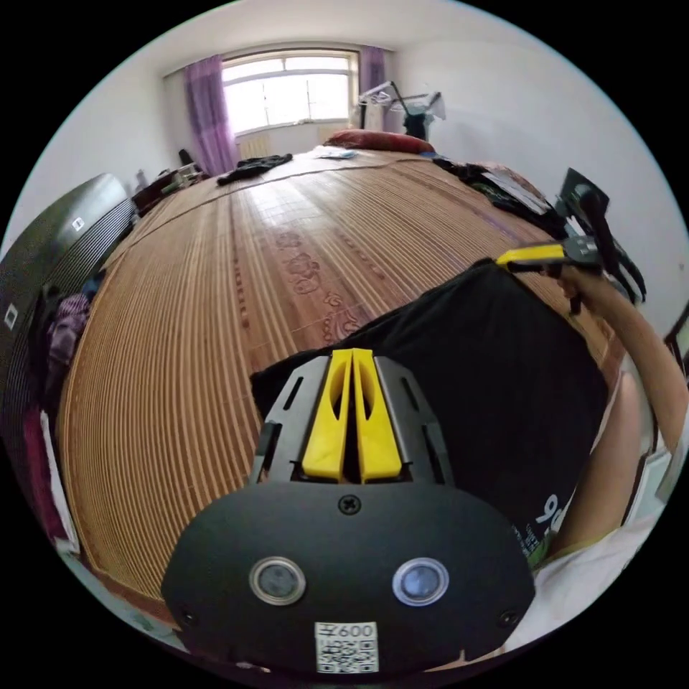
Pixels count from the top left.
Operator: For this photo, is the spot at (168, 311) or the spot at (276, 196) closer to the camera?
Robot: spot at (168, 311)
Operator: For this photo, is the spot at (178, 311) or the spot at (251, 424) closer to the camera?
Robot: spot at (251, 424)
Operator: For this photo, is the spot at (369, 278) or the spot at (260, 334) closer to the camera?
Robot: spot at (260, 334)
